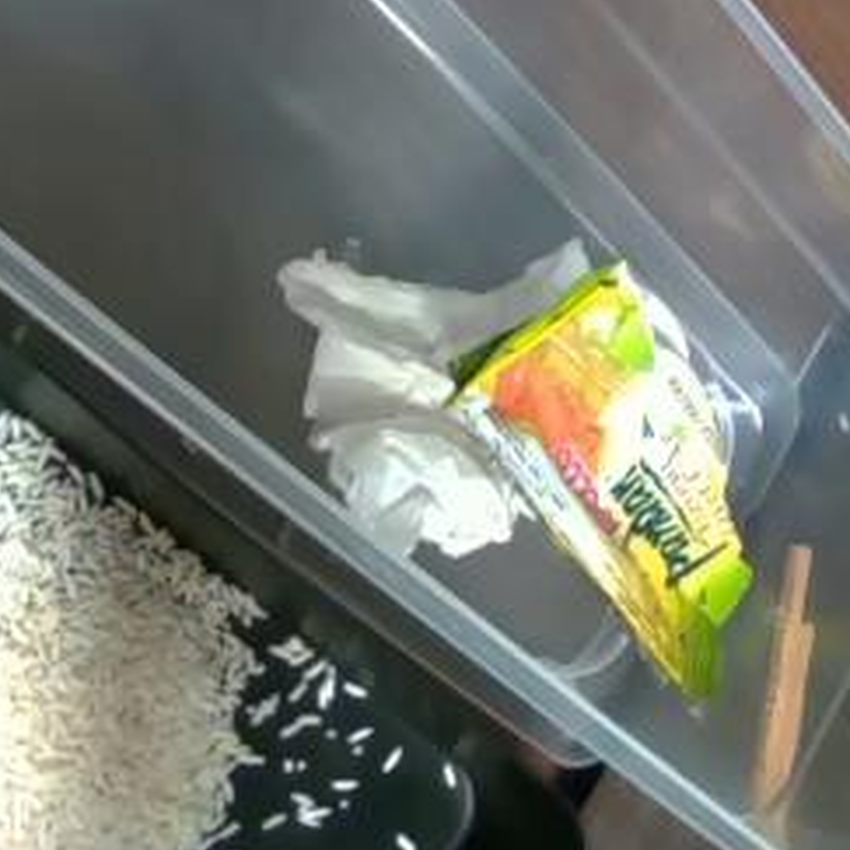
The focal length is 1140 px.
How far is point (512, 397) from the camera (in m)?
0.265
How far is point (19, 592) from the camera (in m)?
0.261
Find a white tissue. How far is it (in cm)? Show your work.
Pixel: (425, 491)
Edges: (436, 288), (450, 554)
Apparent size = √((450 - 436)² + (554 - 288)²) = 266 px
True size ≈ 6.5 cm
Depth = focal length × true size / apparent size = 1140 × 6.5 / 266 = 27.9 cm
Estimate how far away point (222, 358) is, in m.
0.281
